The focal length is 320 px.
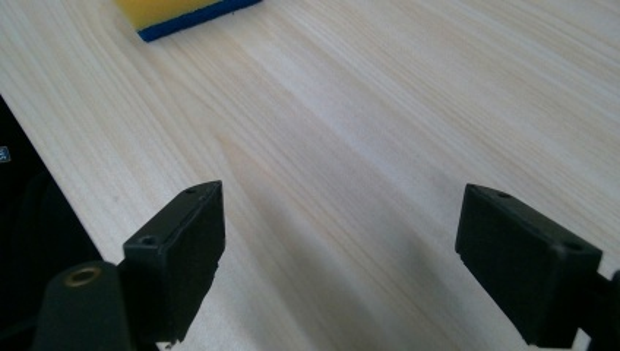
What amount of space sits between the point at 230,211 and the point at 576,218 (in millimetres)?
138

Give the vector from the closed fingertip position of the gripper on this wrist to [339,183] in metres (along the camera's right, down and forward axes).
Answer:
(0.004, -0.003, 0.022)

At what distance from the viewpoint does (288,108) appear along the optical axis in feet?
0.488

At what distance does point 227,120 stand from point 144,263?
97 millimetres

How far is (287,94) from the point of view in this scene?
5.97 inches

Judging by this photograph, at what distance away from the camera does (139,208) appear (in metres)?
0.136

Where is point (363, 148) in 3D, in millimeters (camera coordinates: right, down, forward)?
(24, -12, 139)

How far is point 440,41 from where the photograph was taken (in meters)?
0.155

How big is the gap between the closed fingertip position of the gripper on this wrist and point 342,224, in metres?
0.021

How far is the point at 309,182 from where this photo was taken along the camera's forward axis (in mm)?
136

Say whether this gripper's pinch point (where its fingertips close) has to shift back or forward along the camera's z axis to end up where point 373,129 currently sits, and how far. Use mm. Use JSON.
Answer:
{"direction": "forward", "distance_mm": 30}

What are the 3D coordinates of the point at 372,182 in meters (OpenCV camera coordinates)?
(0.026, 0.003, 0.134)

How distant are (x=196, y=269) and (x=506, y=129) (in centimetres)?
13.6

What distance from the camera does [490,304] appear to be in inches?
4.52

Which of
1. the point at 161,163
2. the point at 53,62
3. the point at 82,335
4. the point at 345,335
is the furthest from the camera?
the point at 53,62

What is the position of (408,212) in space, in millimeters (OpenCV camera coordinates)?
(40, 15, 128)

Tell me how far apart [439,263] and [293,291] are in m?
0.057

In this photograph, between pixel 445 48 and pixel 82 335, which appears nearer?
pixel 82 335

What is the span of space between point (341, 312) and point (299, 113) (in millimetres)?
87

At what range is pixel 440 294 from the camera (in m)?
0.117

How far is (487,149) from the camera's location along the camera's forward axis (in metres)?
0.136

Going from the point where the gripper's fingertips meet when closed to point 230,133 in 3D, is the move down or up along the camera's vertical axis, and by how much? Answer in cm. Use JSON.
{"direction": "up", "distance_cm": 2.6}

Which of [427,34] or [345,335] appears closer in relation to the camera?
[345,335]

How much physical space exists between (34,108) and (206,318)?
138 millimetres

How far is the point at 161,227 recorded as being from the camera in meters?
0.068

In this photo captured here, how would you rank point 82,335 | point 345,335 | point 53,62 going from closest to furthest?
1. point 82,335
2. point 345,335
3. point 53,62

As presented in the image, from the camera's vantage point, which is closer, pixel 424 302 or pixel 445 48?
pixel 424 302
